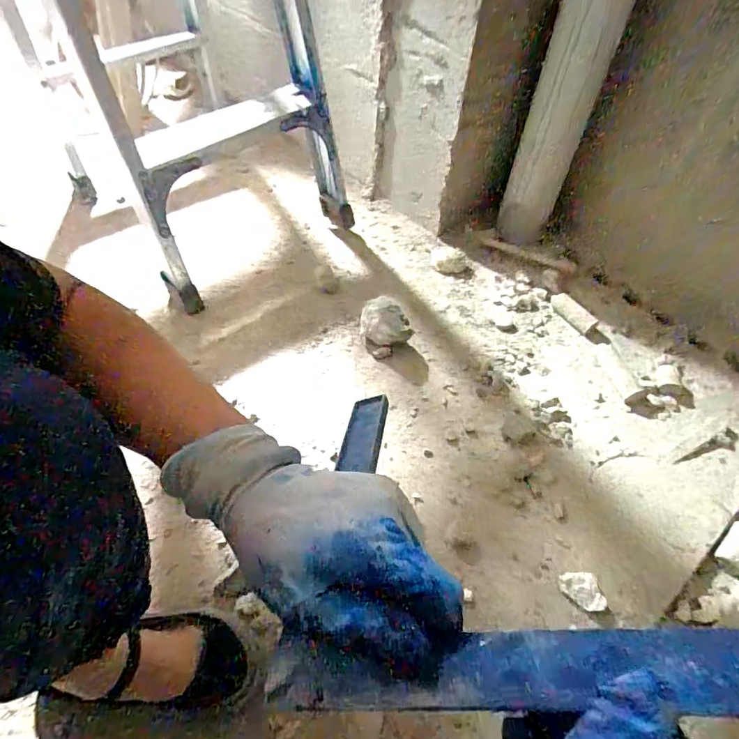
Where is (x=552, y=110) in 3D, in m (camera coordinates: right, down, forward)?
(0.360, -0.509, 0.904)

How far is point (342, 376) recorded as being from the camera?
0.81 m

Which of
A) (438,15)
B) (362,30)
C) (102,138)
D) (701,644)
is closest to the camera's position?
(701,644)

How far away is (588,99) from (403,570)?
99.8 cm

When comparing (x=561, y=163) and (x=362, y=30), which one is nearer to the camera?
(x=362, y=30)

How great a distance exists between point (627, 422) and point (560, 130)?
0.60 m

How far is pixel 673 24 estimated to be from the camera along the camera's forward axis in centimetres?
75.4

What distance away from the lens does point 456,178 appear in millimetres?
1005

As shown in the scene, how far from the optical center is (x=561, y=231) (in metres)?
0.97

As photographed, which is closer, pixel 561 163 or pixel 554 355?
pixel 554 355

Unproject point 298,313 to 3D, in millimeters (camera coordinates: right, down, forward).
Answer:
(-138, -110, 899)

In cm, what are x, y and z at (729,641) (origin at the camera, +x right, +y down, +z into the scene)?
(12.5, 9.4, 15.9)

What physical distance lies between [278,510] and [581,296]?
887mm

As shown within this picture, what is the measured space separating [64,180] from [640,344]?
51.20 inches

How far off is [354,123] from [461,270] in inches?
17.18

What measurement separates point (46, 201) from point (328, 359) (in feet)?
2.86

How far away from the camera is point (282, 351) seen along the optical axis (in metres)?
0.84

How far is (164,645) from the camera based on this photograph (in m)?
0.50

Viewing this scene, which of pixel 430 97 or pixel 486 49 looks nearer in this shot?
pixel 486 49

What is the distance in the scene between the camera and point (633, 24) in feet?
2.50

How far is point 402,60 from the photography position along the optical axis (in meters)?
0.85

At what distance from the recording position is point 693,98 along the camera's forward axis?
826 millimetres

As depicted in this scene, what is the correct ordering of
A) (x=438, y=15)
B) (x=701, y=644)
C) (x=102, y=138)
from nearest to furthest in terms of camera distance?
(x=701, y=644) < (x=438, y=15) < (x=102, y=138)
